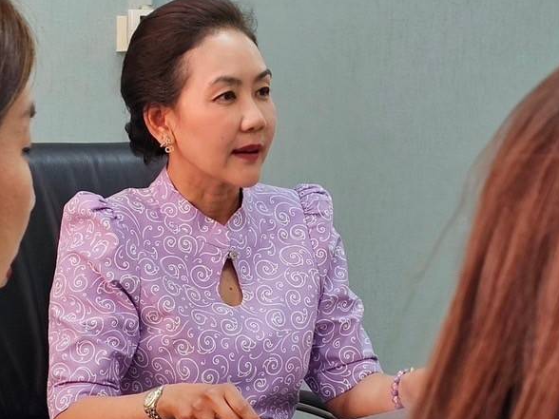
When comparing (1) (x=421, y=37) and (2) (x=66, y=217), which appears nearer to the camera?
(2) (x=66, y=217)

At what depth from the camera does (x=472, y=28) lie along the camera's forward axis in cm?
436

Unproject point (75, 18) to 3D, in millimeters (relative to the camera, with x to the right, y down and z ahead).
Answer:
(-508, -475, 3557)

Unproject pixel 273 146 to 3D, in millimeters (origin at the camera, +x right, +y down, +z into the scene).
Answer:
(-18, -173, 3948)

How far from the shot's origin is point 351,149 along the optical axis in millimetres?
4103

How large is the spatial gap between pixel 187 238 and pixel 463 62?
6.90 feet

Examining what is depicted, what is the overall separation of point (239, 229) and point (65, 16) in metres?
1.24

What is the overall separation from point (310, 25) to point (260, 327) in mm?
1740

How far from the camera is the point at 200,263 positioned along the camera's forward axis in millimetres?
2431

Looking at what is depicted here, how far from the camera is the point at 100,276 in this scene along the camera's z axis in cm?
232

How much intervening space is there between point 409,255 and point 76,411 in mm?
2265

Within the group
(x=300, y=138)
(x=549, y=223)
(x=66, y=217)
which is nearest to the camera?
(x=549, y=223)

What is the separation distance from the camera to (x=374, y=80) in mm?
4138

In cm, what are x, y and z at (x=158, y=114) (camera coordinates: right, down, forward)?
(-22, -17, 257)

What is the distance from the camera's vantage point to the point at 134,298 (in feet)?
7.74

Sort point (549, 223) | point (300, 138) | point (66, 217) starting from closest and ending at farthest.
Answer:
point (549, 223) → point (66, 217) → point (300, 138)

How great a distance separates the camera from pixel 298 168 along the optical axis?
3.99 metres

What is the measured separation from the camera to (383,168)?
13.7 feet

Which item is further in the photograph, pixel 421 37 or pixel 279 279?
pixel 421 37

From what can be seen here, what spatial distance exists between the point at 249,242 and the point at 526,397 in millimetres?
1915

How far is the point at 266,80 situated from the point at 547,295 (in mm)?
2008

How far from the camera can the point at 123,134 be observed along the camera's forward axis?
3.68 metres

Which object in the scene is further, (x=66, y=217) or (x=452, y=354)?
(x=66, y=217)
